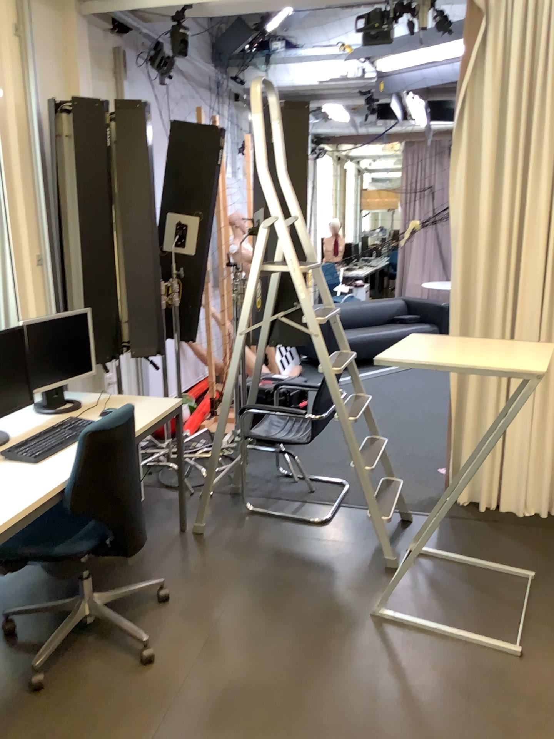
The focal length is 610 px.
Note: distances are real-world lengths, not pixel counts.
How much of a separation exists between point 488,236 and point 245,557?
2.03 meters

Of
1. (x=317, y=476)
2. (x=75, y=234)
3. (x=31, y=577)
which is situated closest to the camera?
(x=31, y=577)

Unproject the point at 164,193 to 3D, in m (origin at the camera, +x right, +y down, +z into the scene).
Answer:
(-0.65, -0.98, 3.60)

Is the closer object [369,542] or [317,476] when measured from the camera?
[369,542]

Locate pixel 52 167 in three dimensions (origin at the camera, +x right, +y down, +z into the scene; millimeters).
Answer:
(-1201, -1040, 3291)

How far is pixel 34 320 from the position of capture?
2.97 metres

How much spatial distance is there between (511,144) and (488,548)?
6.58 feet

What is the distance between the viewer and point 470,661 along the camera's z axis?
89.7 inches

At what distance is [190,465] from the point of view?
3811mm

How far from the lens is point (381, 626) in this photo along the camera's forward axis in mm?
2475

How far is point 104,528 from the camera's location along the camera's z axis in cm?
237

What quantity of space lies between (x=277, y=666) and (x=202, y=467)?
5.08ft

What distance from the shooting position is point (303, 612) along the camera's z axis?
2580 millimetres

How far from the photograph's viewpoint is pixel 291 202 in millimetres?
2982

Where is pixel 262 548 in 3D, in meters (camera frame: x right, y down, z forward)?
(-0.07, 0.94, 3.09)

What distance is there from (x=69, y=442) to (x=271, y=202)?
4.79ft

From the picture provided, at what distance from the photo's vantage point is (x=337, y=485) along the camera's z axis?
3.86 meters

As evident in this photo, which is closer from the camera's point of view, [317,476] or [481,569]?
[481,569]

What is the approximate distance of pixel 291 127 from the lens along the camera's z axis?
330 cm

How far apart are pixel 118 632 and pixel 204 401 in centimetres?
240

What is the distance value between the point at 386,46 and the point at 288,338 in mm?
1739

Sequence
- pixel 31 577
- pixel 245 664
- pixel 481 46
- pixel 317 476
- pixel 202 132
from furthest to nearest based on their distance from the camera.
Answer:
1. pixel 317 476
2. pixel 202 132
3. pixel 481 46
4. pixel 31 577
5. pixel 245 664
